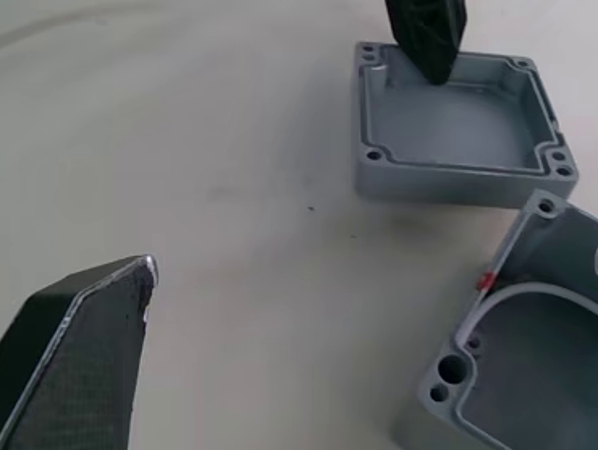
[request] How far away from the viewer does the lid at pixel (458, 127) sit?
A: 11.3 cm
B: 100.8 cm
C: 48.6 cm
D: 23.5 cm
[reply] D
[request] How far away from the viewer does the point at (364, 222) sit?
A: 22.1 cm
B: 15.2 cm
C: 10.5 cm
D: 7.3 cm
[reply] A
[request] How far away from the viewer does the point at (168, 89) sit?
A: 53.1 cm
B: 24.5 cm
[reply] B
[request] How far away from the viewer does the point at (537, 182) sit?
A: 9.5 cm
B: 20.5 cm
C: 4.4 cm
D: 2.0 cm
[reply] B
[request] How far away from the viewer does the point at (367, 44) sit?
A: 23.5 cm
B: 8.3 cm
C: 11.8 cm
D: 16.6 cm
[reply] A
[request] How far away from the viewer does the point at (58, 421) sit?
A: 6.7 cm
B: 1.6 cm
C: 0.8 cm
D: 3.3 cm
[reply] A
